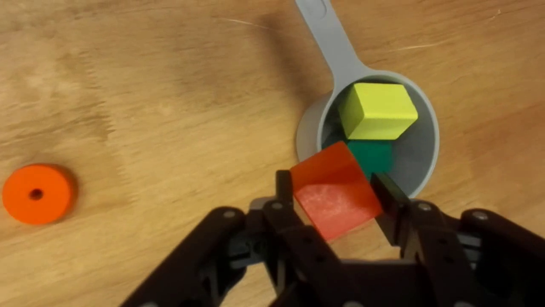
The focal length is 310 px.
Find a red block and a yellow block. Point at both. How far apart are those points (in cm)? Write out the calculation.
Red block: at (336, 192), depth: about 15.8 cm
Yellow block: at (382, 113), depth: about 18.2 cm
Difference across the image: about 5.4 cm
Depth difference = 18.2 - 15.8 = 2.4 cm
Distance = sqrt(difference across the image^2 + depth difference^2) = sqrt(5.4^2 + 2.4^2) = 5.9 cm
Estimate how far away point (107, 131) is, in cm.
20.5
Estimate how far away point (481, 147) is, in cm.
29.0
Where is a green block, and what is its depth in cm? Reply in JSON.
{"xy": [372, 155], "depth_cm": 22.0}
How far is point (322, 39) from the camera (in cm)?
17.9
